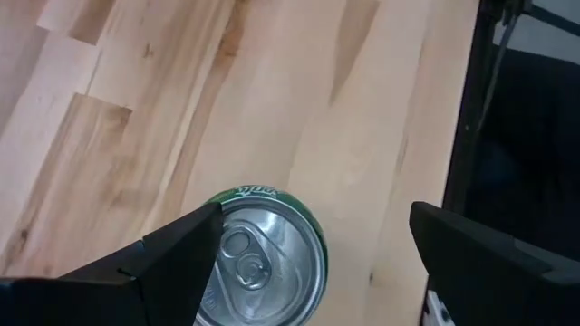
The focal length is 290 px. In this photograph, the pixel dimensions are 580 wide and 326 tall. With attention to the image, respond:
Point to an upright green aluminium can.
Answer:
(264, 258)

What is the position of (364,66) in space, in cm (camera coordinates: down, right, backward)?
(-9.2, 6.7, -27.1)

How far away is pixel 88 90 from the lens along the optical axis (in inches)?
8.82

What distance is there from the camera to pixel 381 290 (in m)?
0.250

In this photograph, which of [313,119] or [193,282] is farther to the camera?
[313,119]

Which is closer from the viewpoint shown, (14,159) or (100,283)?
(100,283)

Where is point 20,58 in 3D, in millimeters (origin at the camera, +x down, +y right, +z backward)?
(-80, -203, -218)

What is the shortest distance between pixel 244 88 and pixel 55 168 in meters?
0.153

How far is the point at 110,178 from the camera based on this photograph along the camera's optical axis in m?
0.219

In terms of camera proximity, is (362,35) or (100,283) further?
(362,35)

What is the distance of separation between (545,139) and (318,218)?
0.398 m

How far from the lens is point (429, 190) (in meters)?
0.270

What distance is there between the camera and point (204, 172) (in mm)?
233

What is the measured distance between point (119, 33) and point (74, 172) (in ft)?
0.378

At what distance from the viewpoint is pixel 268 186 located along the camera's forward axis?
0.785 feet

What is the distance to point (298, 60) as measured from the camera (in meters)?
0.260

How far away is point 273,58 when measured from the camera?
255 millimetres

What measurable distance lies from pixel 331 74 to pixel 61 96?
0.216 m
